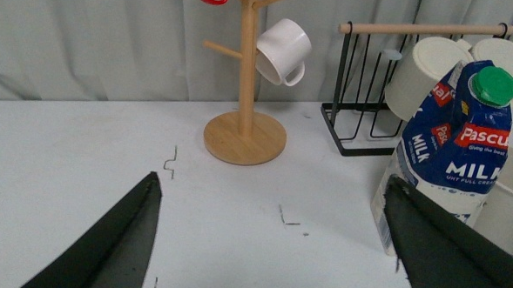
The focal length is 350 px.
In the pointing direction, the distance still to close between the jaws and the milk located at [455, 150] is 143 mm.
The milk located at [455, 150] is positioned to the gripper's right.
